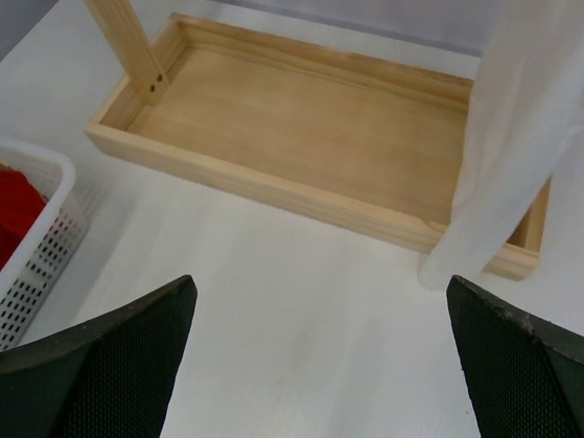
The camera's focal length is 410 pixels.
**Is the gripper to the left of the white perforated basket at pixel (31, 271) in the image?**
no

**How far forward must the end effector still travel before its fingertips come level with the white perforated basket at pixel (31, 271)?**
0.156 m

